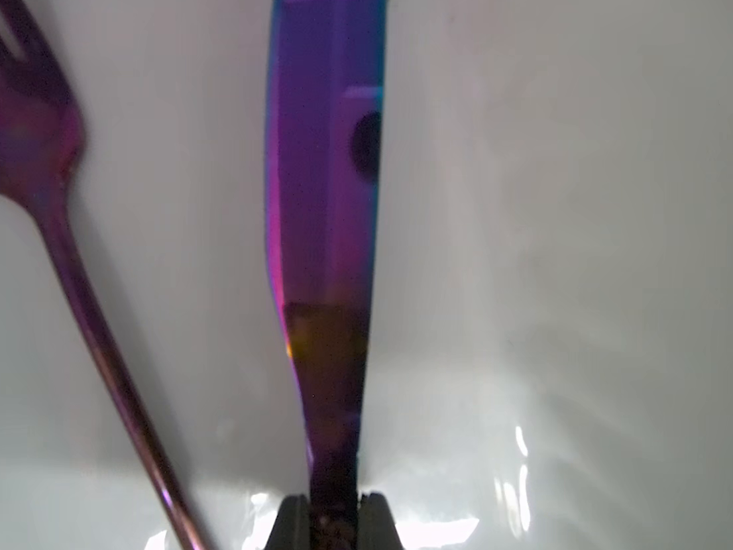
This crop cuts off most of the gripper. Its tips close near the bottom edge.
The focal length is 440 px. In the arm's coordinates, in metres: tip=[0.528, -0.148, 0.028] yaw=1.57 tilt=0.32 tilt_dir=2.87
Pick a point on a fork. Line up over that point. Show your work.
Fork: pixel (4, 112)
Going straight down, the gripper lands at: (328, 526)
Error right in the image ≈ -0.059 m
Error up in the image ≈ 0.079 m
Image right, in the arm's axes = (cos(yaw), sin(yaw)) = (cos(1.57), sin(1.57)) = (0.001, 1.000)
Image up, in the arm's axes = (-sin(yaw), cos(yaw)) = (-1.000, 0.001)
Move = error right × image right + error up × image up = -0.059 × (0.001, 1.000) + 0.079 × (-1.000, 0.001) = (-0.079, -0.059) m
Target = tip + move = (0.528, -0.148) + (-0.079, -0.059) = (0.449, -0.207) m
Distance to move = √((-0.079)² + (-0.059)²) = 0.099 m
Lined up to begin with (within 0.02 m)? 0.099 ≥ 0.02, so no
